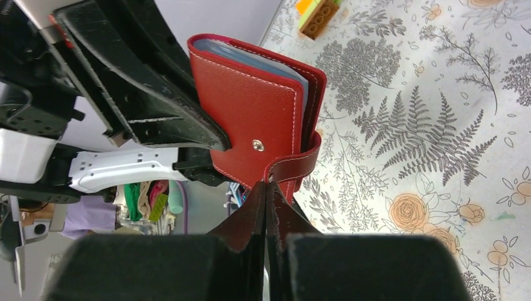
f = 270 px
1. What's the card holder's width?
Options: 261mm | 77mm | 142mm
77mm
